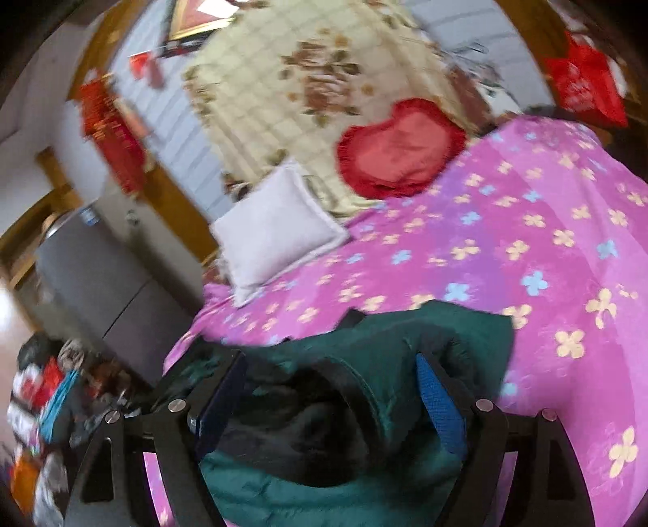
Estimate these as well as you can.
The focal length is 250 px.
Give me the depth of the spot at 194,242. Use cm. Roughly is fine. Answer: 138 centimetres
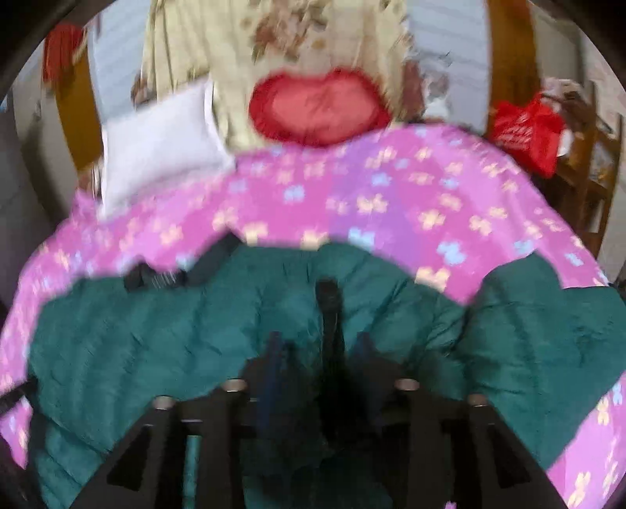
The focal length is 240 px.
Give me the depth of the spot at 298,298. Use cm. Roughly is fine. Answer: 17 centimetres
